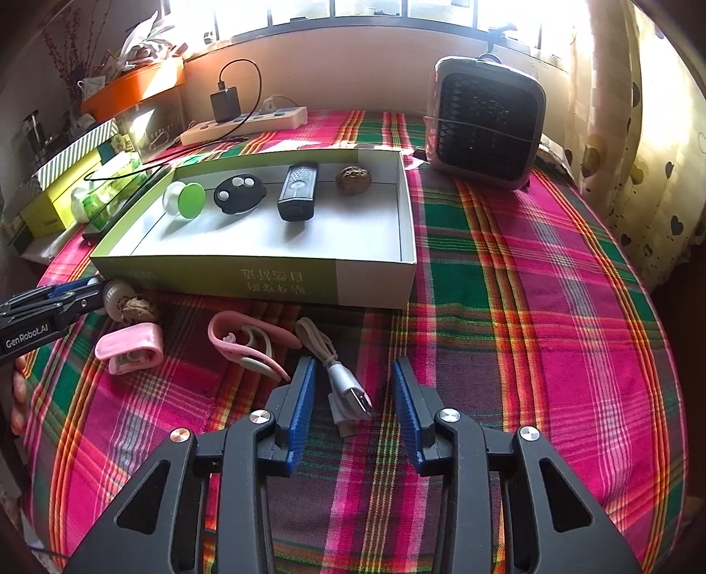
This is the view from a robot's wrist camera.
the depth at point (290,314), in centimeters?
15.1
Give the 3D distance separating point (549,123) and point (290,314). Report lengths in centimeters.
62.7
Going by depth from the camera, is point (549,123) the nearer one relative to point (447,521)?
No
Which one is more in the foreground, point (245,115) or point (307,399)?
point (307,399)
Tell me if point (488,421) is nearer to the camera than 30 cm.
Yes
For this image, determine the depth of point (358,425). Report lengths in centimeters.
11.2
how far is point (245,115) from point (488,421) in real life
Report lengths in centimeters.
56.7
